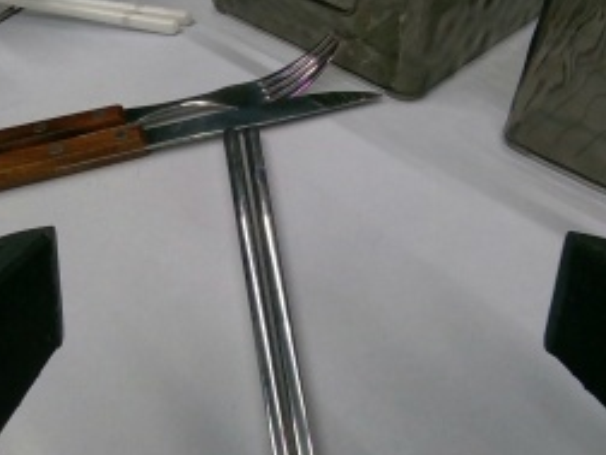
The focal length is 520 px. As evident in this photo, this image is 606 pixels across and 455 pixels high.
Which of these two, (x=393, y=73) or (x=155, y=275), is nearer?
(x=155, y=275)

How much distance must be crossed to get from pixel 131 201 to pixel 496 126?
15.6 cm

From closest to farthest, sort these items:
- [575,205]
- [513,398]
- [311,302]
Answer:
[513,398] < [311,302] < [575,205]

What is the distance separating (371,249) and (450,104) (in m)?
0.09

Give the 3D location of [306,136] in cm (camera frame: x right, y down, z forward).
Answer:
(0.1, -4.0, 22.6)

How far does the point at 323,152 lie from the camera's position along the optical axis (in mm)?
219

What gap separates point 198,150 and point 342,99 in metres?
0.07

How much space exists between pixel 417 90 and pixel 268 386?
0.499 feet

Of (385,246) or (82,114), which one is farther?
(82,114)

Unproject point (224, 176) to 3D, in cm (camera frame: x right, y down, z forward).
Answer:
(-3.2, -2.1, 21.0)

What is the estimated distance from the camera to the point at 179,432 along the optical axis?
14.2 cm

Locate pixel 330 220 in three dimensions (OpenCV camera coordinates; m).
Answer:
(0.010, -0.003, 0.194)

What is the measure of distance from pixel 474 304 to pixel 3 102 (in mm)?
237

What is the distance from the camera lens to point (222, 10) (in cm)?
30.1

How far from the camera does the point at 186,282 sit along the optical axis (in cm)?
17.5

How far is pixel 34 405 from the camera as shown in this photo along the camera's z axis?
14.6cm

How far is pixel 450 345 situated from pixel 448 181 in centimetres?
7.1

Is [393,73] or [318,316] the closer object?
[318,316]

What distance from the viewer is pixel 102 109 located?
22.6 centimetres

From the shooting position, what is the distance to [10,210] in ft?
0.65

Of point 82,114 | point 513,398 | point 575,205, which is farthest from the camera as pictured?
point 82,114

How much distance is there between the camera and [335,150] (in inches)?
8.65

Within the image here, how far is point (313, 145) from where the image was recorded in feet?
0.73
